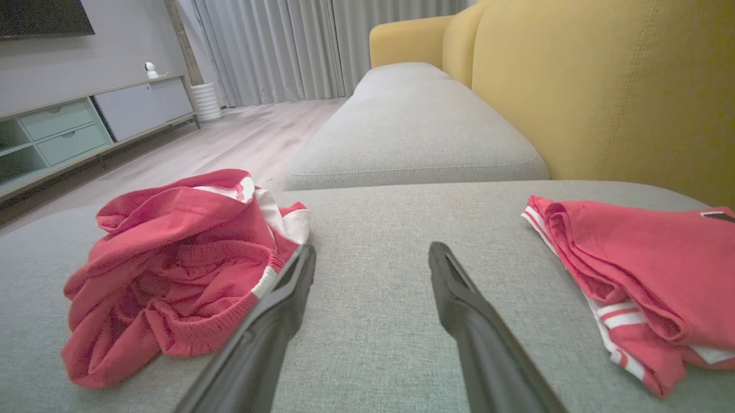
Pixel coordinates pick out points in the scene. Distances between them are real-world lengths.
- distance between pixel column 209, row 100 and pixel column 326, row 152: 3.02 meters.
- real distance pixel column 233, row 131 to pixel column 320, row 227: 2.64 meters.
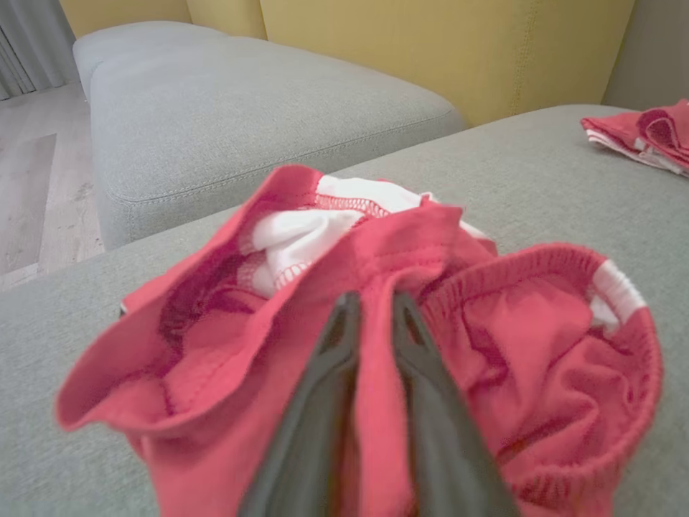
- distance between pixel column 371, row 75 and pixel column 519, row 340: 0.67 meters.
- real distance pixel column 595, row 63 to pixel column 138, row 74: 0.92 meters.
